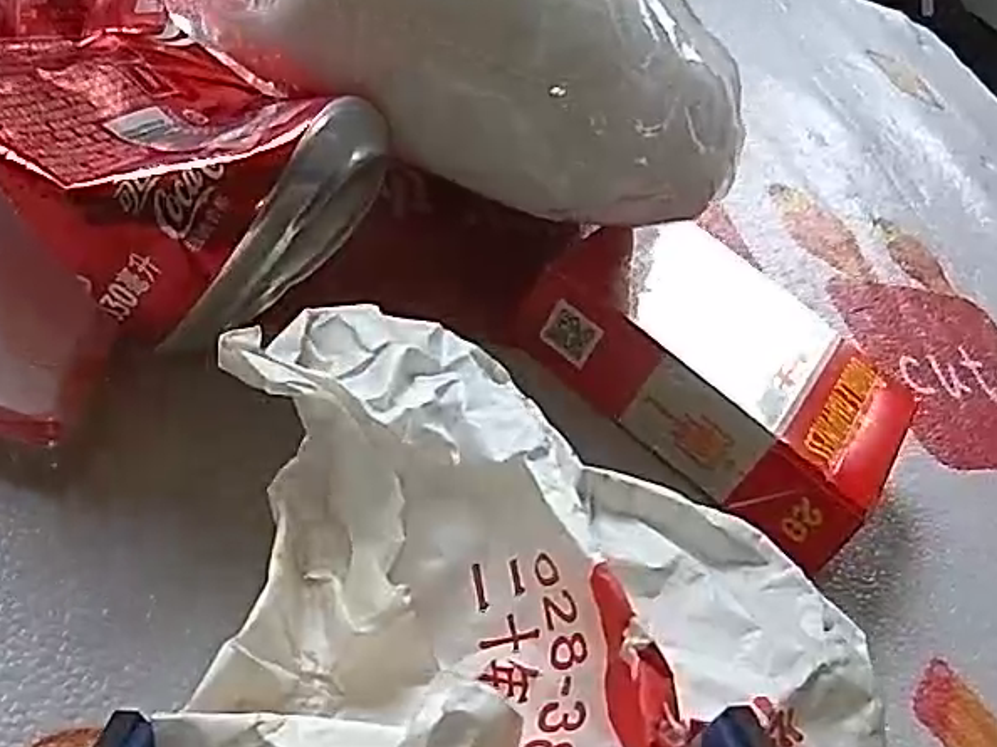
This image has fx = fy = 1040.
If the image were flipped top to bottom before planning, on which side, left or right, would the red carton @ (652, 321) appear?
right
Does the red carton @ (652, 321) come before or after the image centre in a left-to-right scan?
after
